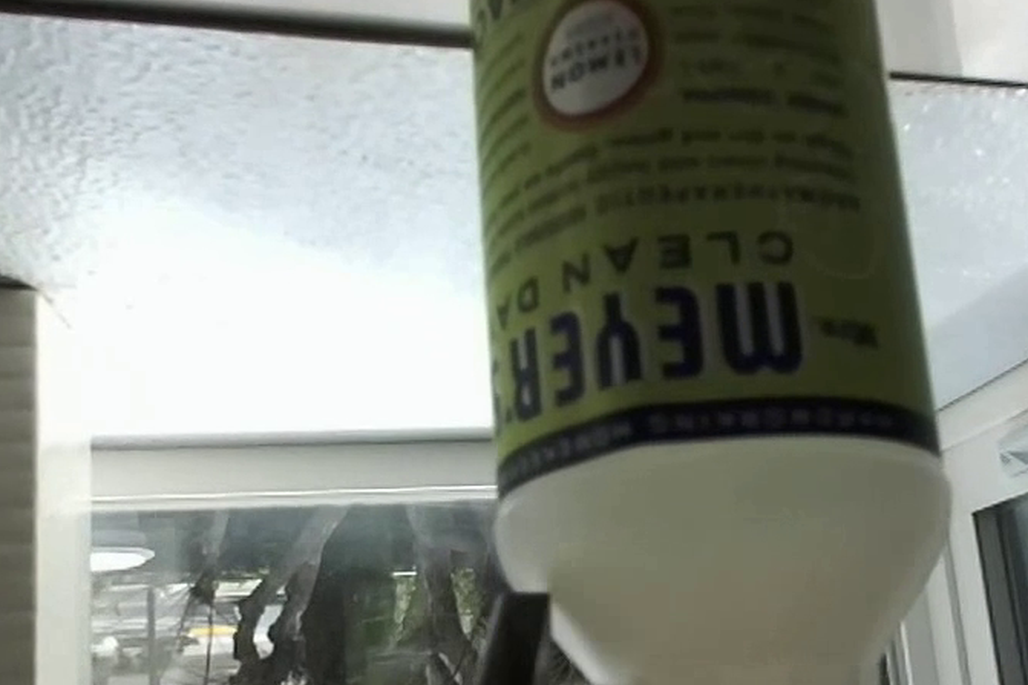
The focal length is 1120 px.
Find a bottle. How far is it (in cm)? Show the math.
Pixel: (713, 403)
Edges: (495, 429), (933, 409)
Size in the image = √((933 − 495)² + (429 − 409)²) = 438 px
True size ≈ 6.2 cm
Depth = focal length × true size / size in the image = 1120 × 6.2 / 438 = 15.9 cm
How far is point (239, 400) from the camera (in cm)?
45.5
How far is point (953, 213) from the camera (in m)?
0.345
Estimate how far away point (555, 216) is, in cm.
15.8
